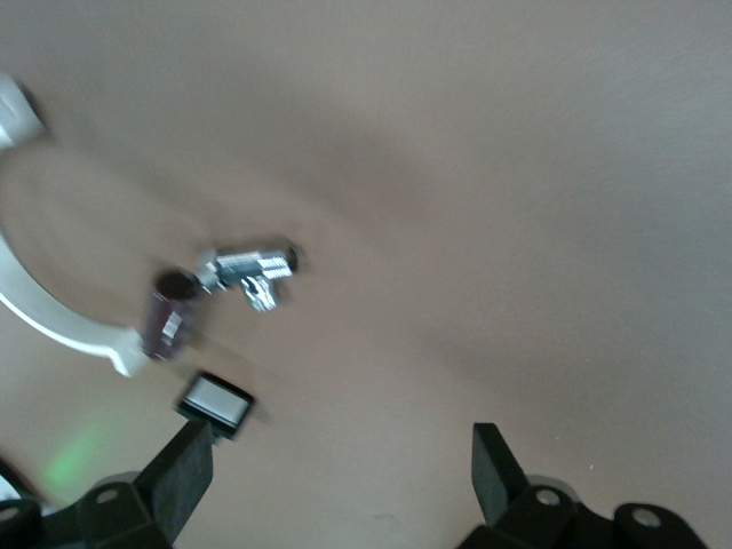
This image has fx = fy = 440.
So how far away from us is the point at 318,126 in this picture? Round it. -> The point at 318,126 sits 0.23 m from the camera.
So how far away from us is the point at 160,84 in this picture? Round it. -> The point at 160,84 sits 0.23 m from the camera.
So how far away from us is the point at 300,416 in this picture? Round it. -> The point at 300,416 sits 0.35 m from the camera.
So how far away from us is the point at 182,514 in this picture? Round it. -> The point at 182,514 sits 0.13 m from the camera.
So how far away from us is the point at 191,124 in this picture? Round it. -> The point at 191,124 sits 0.24 m from the camera.
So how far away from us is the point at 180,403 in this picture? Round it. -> The point at 180,403 sits 0.32 m from the camera.
